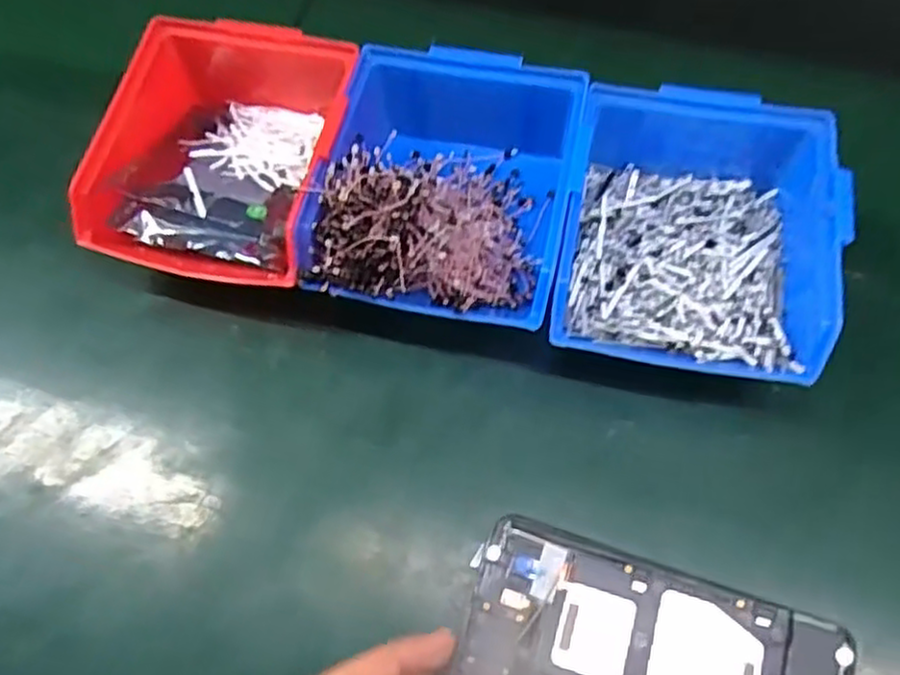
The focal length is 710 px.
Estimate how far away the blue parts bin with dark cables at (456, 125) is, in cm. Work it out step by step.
Edge pixels: (471, 51), (425, 315)
Actual size ≈ 14.3 cm
Size in the image = √((471 − 425)² + (315 − 51)²) = 268 px
Depth = focal length × actual size / size in the image = 710 × 14.3 / 268 = 37.9 cm
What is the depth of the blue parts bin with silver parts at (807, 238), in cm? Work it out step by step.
Edge pixels: (570, 196), (854, 238)
Actual size ≈ 14.7 cm
Size in the image = √((854 − 570)² + (238 − 196)²) = 287 px
Depth = focal length × actual size / size in the image = 710 × 14.7 / 287 = 36.4 cm
